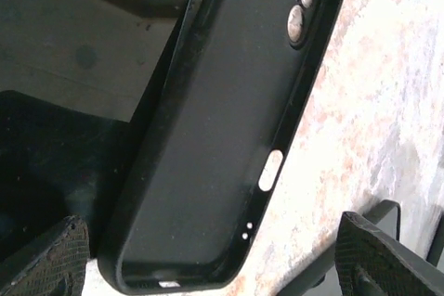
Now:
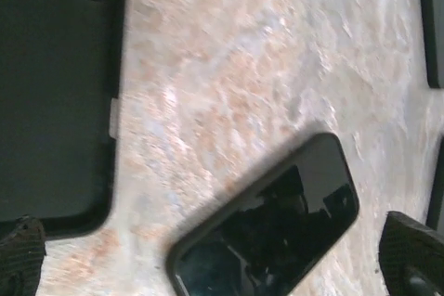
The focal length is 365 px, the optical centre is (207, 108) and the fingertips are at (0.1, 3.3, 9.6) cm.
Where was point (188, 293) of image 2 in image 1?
out of view
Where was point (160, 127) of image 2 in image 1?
[298, 181]
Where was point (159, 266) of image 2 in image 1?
out of view
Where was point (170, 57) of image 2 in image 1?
[320, 114]
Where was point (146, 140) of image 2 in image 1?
[286, 192]
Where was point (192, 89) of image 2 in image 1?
[325, 147]
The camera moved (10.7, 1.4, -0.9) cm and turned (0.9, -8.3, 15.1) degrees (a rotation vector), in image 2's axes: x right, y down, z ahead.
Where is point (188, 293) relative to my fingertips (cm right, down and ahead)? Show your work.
Match in image 1: out of view, so can't triangulate
Depth by eye ≈ 18.6 cm
Right of the camera = (x − centre x) × depth ÷ focal length = (188 − 207) × 18.6 ÷ 365 = -1.0 cm
Down from the camera = (y − centre y) × depth ÷ focal length = (293 − 108) × 18.6 ÷ 365 = 9.4 cm
From the fingertips = (right, down, depth) − fingertips = (-1.0, 9.4, 18.6) − (0.1, 3.3, 9.6) = (-1.1, 6.1, 9.0) cm
Between the fingers? no
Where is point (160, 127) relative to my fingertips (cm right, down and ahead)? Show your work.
Match in image 1: (298, 181)
Lens distortion: small
With the camera's turn undone = (298, 181) rotated by (-0.9, 8.3, -15.1) degrees = (374, 156)
Disparity in x = 374 − 160 = 214 px
Pixels from centre = 374 − 207 = 167 px
Depth = (focal length × move right − pixels from centre × move ahead) ÷ disparity = (365 × 10.7 − 167 × (-0.9)) ÷ 214 = (3905.5 − (-150.3)) ÷ 214 = 4055.8 ÷ 214 = 19.0 cm
Right of the camera = (x − centre x) × depth ÷ focal length = (160 − 207) × 19.0 ÷ 365 = -2.4 cm
Down from the camera = (y − centre y) × depth ÷ focal length = (127 − 108) × 19.0 ÷ 365 = 1.0 cm
From the fingertips = (right, down, depth) − fingertips = (-2.4, 1.0, 19.0) − (0.1, 3.3, 9.6) = (-2.5, -2.3, 9.4) cm
Between the fingers? no
